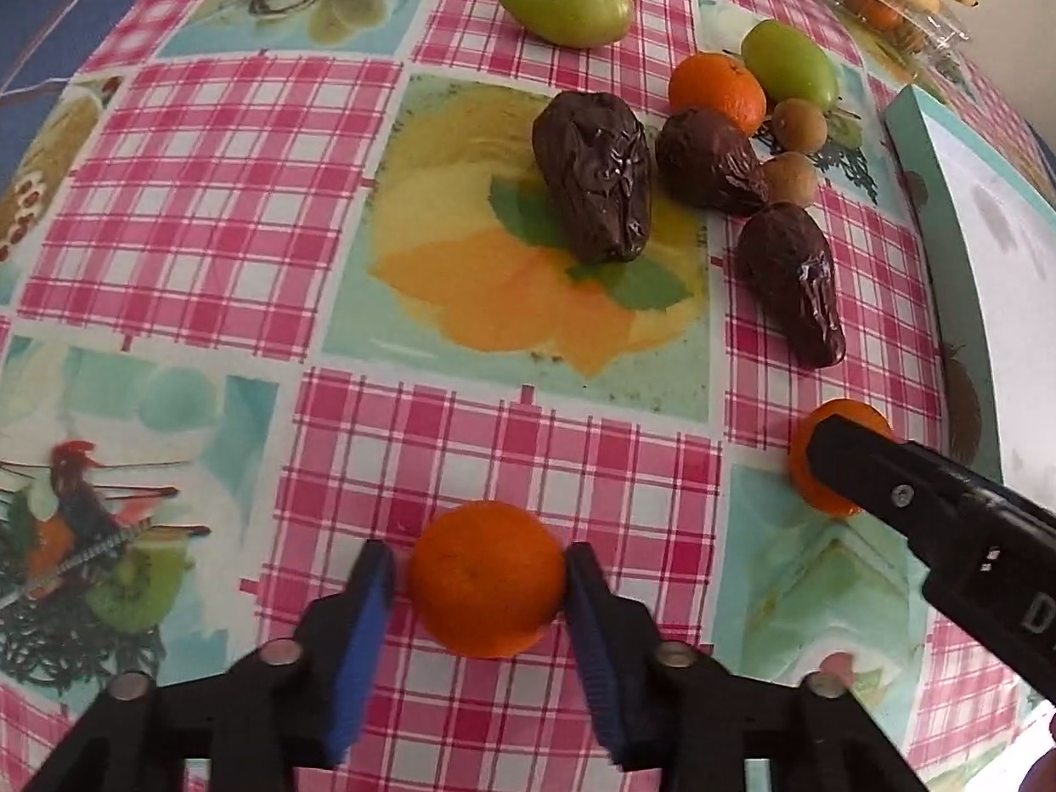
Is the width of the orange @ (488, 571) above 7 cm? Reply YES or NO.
NO
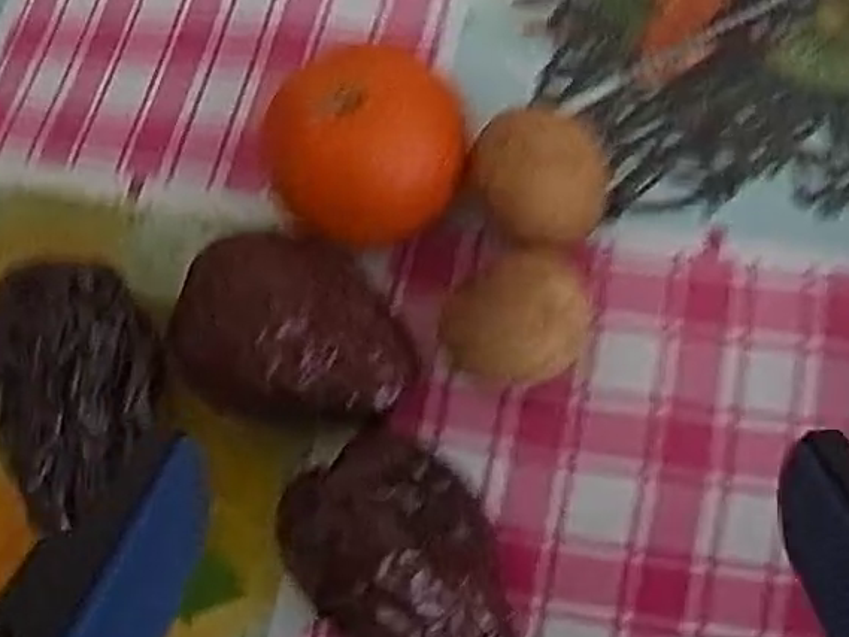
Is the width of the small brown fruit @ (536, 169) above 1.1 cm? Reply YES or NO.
YES
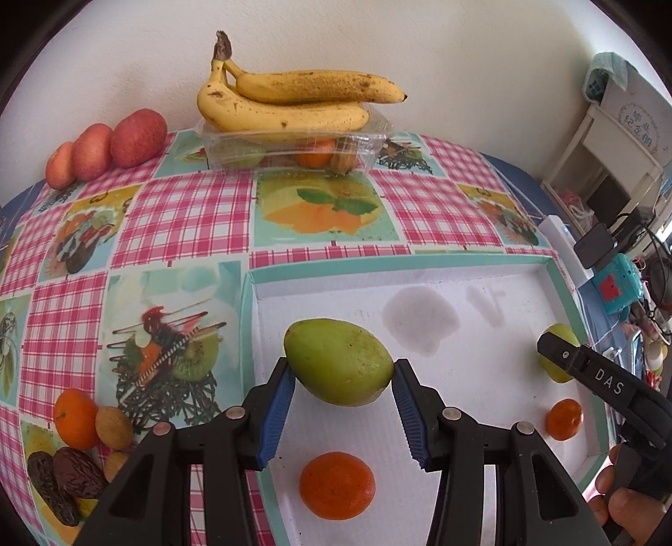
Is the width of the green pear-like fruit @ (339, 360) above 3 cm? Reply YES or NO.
YES
